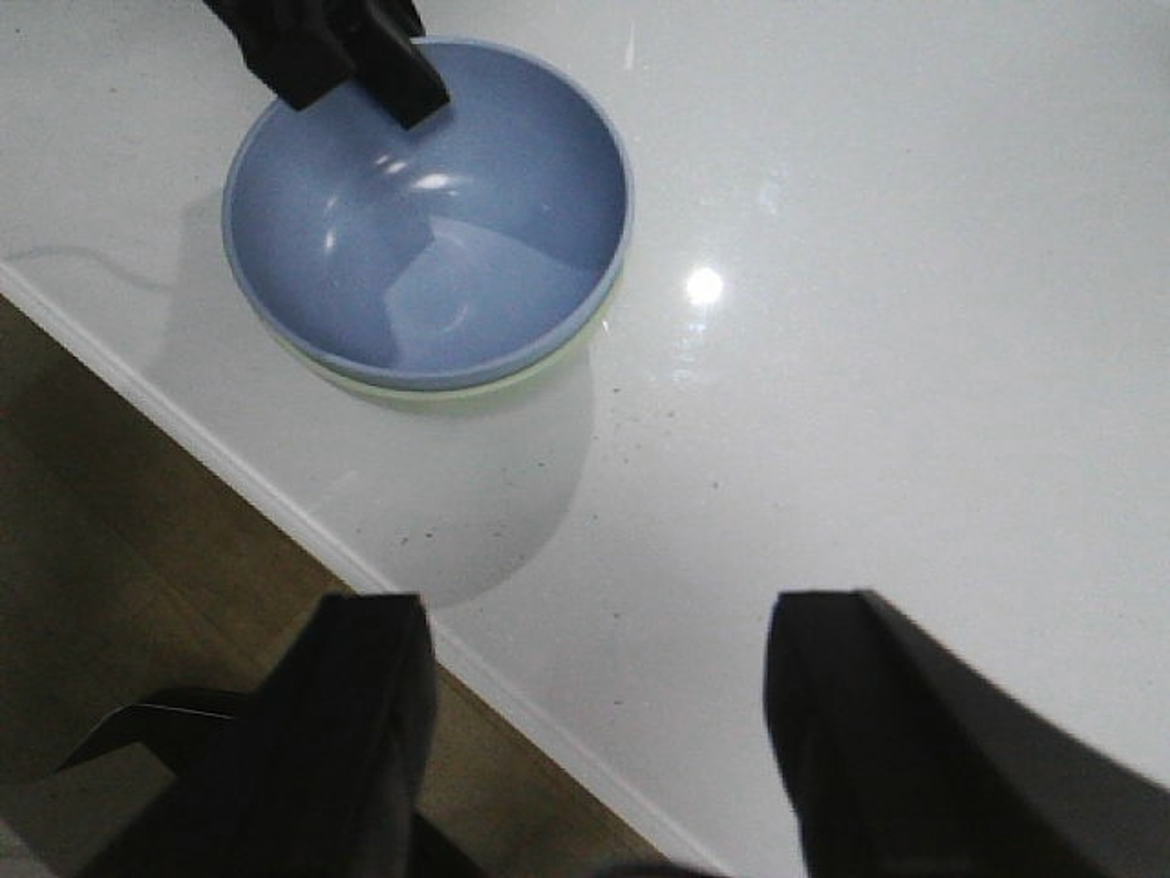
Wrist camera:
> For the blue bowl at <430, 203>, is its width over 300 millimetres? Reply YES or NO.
NO
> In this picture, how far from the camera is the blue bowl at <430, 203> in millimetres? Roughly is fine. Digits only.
359
